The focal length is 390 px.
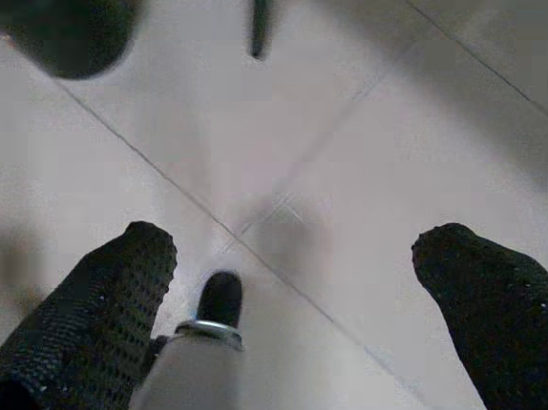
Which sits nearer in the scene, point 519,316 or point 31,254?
point 519,316

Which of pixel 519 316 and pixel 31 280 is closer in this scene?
pixel 519 316

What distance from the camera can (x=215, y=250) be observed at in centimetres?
62.3

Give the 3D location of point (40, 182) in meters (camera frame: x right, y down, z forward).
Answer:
(-0.377, -0.036, 0.619)

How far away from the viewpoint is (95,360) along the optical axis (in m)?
0.06

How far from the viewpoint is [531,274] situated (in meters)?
0.07

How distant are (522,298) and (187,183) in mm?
596

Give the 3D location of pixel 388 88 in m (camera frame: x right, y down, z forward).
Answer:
(0.199, -0.204, 0.674)

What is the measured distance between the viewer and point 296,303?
0.63m

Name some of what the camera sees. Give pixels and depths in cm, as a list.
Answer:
- bench leg (261,16): 58.8 cm

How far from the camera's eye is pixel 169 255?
98 mm

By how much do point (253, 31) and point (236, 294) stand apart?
415mm

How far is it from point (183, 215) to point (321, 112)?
28.6 centimetres

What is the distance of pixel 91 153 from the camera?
630 millimetres

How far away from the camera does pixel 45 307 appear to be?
6.4 centimetres

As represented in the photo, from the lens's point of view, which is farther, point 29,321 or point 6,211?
point 6,211

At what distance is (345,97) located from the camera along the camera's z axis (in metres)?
0.66

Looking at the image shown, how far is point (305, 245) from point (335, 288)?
85 mm
